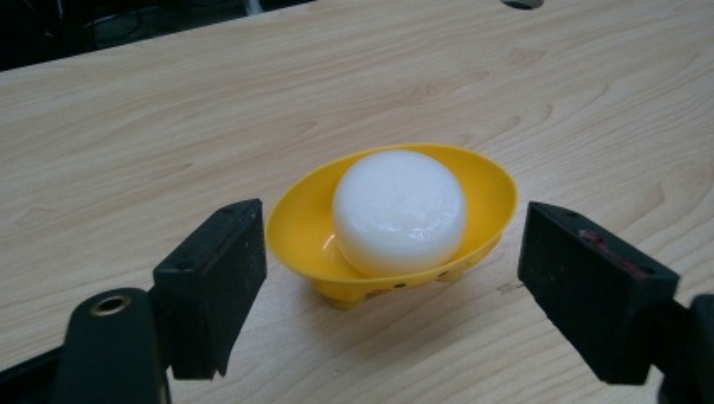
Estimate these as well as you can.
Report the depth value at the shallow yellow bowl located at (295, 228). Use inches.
7.4 inches.
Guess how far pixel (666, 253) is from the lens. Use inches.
9.0 inches.
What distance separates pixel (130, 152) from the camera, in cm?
27.2 centimeters.
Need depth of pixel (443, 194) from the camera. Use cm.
17.3 centimeters.
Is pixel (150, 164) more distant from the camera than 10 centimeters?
Yes.
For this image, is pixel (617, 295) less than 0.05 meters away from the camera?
No.
